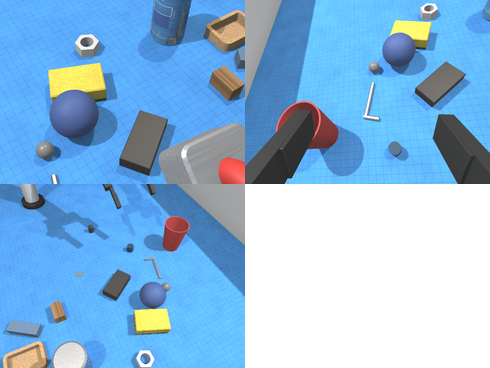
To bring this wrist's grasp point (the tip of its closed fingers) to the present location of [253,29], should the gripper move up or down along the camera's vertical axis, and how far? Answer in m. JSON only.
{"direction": "up", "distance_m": 0.227}

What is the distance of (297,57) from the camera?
45.4 cm

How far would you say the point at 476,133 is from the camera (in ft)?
0.87

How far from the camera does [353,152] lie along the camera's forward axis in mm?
297

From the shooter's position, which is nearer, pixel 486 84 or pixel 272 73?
pixel 486 84

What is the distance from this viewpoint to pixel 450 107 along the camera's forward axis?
0.29 meters

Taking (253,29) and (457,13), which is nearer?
(457,13)

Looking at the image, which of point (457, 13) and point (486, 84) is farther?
point (457, 13)

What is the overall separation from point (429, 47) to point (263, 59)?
0.51 meters

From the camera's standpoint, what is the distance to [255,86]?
1.446 feet

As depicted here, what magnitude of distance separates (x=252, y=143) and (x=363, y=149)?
27.7 cm

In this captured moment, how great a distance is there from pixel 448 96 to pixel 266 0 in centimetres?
68.9

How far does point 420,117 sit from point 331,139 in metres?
0.18

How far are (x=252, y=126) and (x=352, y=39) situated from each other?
352mm

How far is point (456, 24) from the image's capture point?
379 mm

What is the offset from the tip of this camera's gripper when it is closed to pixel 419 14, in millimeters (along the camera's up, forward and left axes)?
(243, 308, -144)

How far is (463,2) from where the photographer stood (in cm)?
40.5

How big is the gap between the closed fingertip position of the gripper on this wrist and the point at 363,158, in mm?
205

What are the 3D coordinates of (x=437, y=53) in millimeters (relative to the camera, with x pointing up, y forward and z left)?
(91, 354, -166)

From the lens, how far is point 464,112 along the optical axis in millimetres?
285

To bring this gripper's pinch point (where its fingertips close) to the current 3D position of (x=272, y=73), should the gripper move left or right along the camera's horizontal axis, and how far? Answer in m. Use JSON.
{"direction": "left", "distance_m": 0.293}

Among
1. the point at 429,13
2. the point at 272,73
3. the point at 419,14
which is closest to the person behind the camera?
the point at 429,13

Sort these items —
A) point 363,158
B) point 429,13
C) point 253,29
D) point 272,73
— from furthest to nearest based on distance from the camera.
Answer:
1. point 253,29
2. point 272,73
3. point 429,13
4. point 363,158

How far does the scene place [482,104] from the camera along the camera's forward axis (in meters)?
0.28

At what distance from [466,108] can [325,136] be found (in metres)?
0.27

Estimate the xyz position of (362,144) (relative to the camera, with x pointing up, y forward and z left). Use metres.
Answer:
(-0.106, 0.300, 0.010)

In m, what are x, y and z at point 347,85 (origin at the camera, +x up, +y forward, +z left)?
(0.016, 0.370, 0.050)
